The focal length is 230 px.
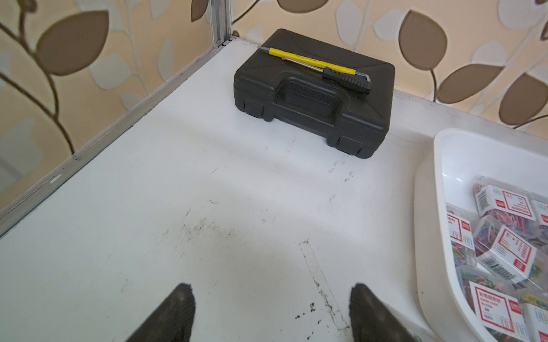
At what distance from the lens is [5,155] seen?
26.5 cm

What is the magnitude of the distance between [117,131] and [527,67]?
2.382 ft

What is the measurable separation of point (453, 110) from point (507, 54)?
110 mm

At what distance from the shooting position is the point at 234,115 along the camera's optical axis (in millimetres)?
371

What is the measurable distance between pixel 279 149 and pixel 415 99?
31.9 centimetres

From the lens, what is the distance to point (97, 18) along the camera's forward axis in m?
0.304

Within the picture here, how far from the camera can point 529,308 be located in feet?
0.711

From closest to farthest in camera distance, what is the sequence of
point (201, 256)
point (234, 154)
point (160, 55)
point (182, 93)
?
point (201, 256)
point (234, 154)
point (182, 93)
point (160, 55)

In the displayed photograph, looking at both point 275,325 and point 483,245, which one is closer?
point 275,325

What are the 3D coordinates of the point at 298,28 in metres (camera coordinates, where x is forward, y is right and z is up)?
(0.501, 0.054, 0.300)

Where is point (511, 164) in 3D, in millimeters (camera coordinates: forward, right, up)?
(300, 314, 8)

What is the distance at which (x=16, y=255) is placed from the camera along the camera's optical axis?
217 millimetres

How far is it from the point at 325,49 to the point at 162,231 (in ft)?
1.216

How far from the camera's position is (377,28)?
446 millimetres

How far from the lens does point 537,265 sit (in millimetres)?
246

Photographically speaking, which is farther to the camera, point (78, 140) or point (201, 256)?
point (78, 140)

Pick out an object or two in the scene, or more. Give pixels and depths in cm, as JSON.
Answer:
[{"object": "black hard case", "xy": [314, 96], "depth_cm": 34.3}]

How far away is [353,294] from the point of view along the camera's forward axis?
0.311 ft
